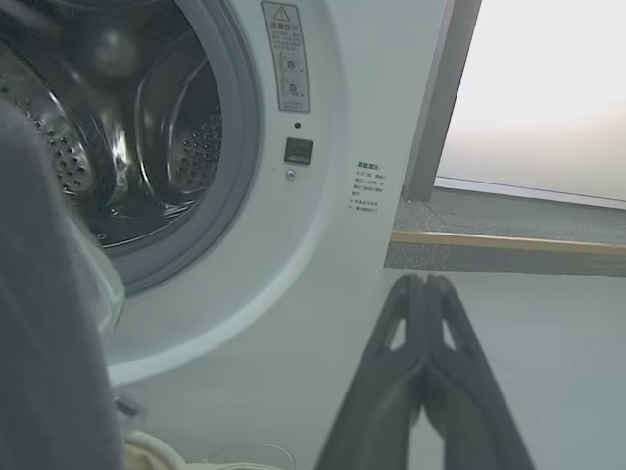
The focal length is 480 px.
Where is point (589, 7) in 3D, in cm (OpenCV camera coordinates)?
(82.1, -69.9, 133.6)

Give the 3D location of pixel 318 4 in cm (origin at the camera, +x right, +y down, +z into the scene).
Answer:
(0.4, -17.2, 37.2)

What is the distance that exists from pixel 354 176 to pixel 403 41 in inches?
4.69

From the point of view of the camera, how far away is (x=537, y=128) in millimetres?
1527

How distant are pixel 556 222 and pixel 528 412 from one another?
2.640 ft

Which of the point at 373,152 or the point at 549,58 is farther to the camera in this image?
the point at 549,58

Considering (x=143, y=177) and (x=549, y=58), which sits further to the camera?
(x=549, y=58)

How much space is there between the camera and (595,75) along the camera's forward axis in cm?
143.8

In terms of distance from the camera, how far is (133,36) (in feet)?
2.245

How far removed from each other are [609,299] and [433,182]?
2.042 ft

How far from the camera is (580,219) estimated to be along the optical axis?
1.495 m

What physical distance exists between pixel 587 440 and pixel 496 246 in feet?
2.007

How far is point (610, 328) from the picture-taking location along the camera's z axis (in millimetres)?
1131

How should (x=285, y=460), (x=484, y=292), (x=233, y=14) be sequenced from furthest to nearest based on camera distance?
(x=484, y=292)
(x=285, y=460)
(x=233, y=14)

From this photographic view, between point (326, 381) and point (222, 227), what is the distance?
20.6cm

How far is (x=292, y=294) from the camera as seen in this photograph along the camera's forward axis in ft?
1.583

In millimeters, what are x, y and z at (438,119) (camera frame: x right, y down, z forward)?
(355, -338, 1390)

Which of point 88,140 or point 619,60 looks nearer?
point 88,140

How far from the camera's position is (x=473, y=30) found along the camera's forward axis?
4.298 feet

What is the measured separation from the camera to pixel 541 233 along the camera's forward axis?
4.393ft

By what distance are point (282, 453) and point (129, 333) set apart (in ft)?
0.733

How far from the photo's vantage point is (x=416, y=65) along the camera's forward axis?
39.5cm

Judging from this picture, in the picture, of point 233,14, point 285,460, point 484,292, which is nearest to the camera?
point 233,14
